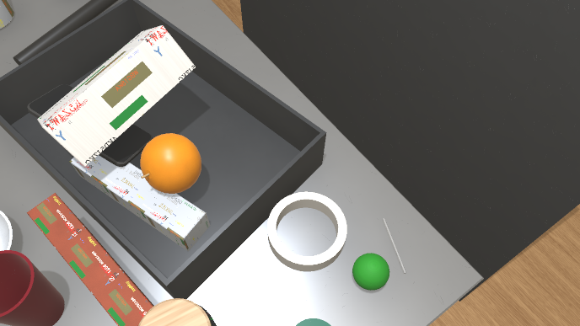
### Tell which is farther away: pixel (478, 82) or the box located at (92, 264).
Pixel (478, 82).

### Report the depth value at the cup located at (6, 288). A rough figure will do.
~50 centimeters.

### What is the depth value of the ball located at (371, 271)? A rough figure will do.
~52 centimeters.

### How far does pixel (151, 258) lie from the point of view of this shot? A rough figure will do.
~56 centimeters.

### Which one is more distant from the lens: pixel (485, 179) or pixel (279, 149)?
Pixel (485, 179).

### Report the depth value at pixel (114, 166). A rough figure will do.
~59 centimeters.

